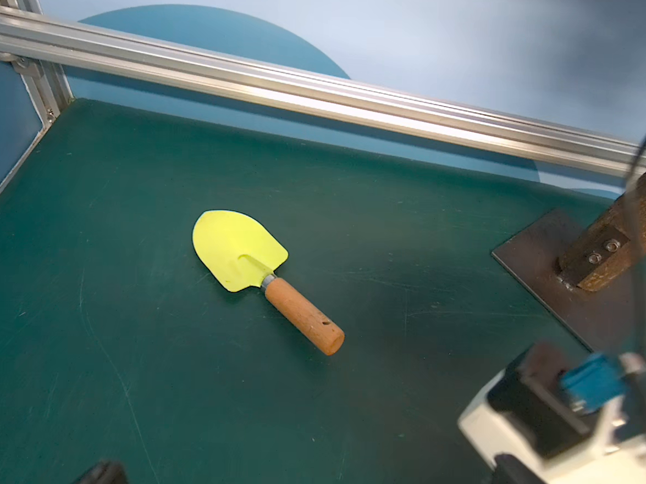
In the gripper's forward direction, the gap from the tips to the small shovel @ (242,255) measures 25.0 cm.
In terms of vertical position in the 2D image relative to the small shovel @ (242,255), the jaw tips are further down.
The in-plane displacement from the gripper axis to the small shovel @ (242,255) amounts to 6.2 cm to the left and 7.3 cm down.
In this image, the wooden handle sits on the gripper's left.
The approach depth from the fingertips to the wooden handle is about 19.4 cm.
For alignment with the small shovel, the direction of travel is left.
